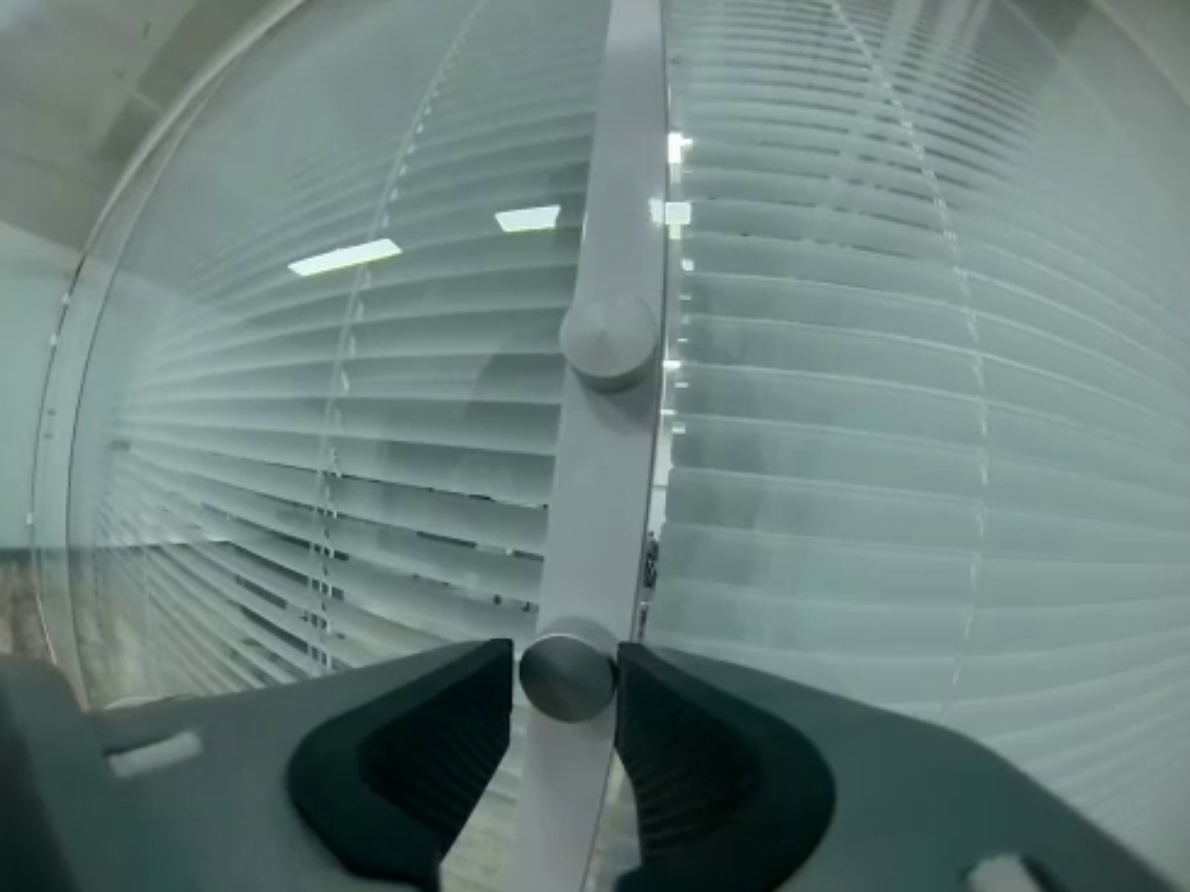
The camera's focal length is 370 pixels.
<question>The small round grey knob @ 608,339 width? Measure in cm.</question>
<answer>2.9 centimeters</answer>
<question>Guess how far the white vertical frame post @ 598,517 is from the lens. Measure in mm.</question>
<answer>115 millimeters</answer>
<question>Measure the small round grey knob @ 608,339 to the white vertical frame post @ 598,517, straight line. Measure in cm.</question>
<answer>5.4 centimeters</answer>
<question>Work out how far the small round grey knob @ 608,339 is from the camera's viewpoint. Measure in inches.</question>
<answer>4.1 inches</answer>
